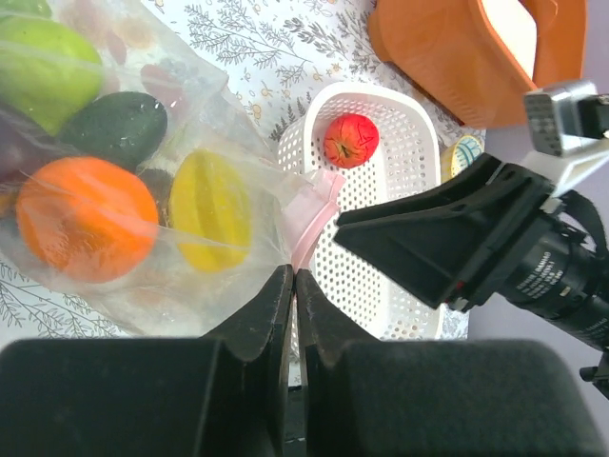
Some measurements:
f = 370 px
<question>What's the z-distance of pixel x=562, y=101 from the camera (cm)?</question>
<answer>I'd estimate 21.2 cm.</answer>
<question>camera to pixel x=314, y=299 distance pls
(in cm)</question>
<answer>Close to 10.8 cm.</answer>
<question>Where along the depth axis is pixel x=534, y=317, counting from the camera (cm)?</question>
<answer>Approximately 70.4 cm.</answer>
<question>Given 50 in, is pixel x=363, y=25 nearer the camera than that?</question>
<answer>Yep</answer>
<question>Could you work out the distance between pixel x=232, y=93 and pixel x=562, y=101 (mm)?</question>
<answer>It's about 306 mm.</answer>
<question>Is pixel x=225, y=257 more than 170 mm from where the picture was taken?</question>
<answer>Yep</answer>
